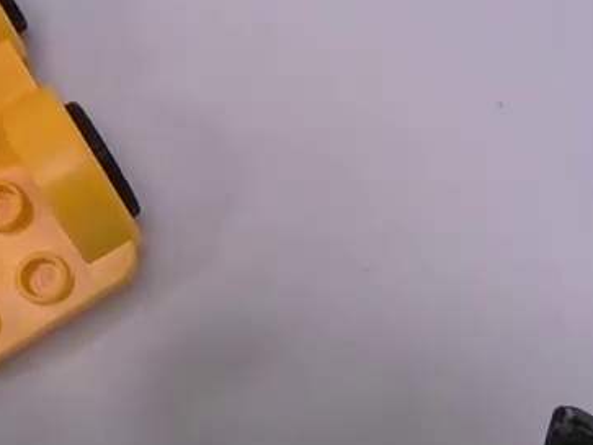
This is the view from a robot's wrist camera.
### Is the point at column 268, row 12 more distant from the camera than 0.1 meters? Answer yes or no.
Yes.

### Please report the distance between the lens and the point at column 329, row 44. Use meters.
Around 0.154 meters.

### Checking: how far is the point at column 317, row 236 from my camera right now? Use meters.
The camera is 0.145 meters from the point at column 317, row 236.

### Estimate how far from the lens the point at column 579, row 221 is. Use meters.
0.157 meters, roughly.

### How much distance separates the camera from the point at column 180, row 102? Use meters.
0.145 meters, roughly.

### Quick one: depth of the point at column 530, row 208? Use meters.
Somewhere near 0.155 meters.

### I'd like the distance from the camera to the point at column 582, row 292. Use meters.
Approximately 0.154 meters.

